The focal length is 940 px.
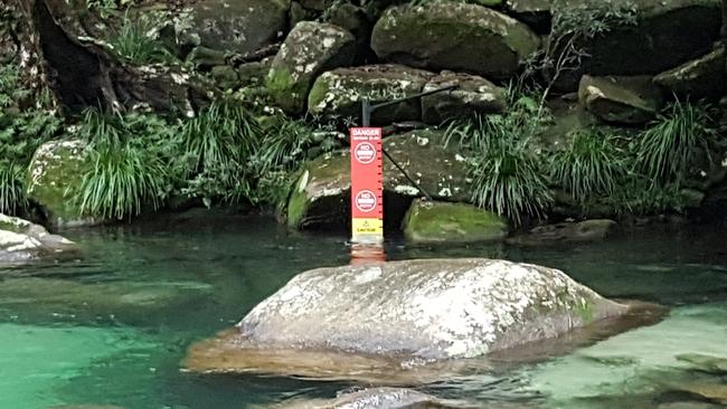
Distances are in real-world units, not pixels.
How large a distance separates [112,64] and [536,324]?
7.89 m

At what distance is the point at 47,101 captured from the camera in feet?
36.9

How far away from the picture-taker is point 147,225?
9.76m

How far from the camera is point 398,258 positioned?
7430mm

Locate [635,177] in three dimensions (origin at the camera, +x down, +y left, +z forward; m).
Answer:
(-0.27, -2.70, 9.36)

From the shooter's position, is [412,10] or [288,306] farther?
[412,10]

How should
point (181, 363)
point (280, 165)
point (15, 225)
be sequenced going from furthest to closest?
point (280, 165) → point (15, 225) → point (181, 363)

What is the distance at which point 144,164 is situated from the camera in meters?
10.2

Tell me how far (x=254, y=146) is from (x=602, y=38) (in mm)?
4009

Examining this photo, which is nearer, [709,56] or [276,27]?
[709,56]

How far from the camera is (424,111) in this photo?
10102 mm

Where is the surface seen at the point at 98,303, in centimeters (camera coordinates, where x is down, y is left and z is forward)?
(65, 174, 620)

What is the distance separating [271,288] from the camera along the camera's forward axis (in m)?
6.57

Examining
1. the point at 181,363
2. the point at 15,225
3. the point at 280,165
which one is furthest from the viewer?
the point at 280,165

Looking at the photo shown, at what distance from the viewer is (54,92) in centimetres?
1118

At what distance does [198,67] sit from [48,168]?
8.40 ft

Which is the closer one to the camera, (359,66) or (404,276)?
(404,276)

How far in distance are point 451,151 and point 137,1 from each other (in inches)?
231

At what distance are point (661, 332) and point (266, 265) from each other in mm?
3411

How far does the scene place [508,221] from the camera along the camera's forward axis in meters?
8.86

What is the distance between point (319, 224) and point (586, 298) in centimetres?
413

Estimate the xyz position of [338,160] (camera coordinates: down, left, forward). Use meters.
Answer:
(-0.45, 0.26, 9.68)

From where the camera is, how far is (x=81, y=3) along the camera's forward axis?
1131cm
